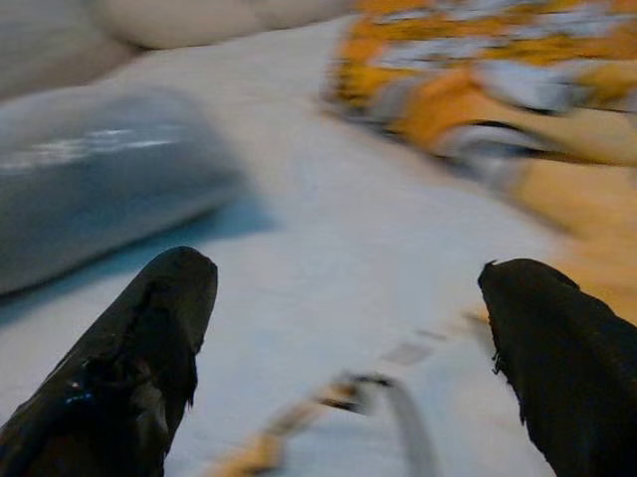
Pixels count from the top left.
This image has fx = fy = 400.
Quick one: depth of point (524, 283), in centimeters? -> ~8.5 cm.
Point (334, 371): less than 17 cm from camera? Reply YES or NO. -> NO.
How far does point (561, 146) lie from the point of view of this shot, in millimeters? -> ~321 mm.
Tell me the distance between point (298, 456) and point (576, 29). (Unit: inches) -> ~28.1 in.
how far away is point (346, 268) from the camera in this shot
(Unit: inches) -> ~13.1 in.
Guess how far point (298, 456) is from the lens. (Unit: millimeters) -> ~228 mm.
